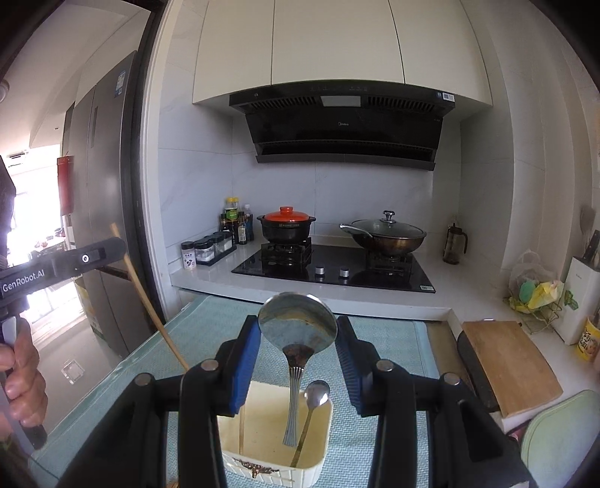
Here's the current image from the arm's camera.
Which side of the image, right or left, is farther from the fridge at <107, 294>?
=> right
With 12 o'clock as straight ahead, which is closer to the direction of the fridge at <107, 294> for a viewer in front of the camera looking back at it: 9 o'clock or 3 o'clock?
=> 3 o'clock
